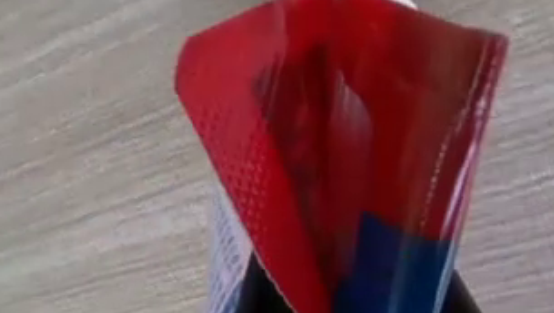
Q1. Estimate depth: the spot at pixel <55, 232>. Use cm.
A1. 26.3 cm

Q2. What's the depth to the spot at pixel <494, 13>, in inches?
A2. 7.1 in

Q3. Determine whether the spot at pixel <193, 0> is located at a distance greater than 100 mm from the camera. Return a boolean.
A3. true

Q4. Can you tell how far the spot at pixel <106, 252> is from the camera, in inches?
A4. 10.1 in

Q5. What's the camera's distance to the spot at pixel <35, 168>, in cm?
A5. 25.5 cm

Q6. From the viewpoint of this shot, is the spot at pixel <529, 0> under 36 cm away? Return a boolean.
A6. true

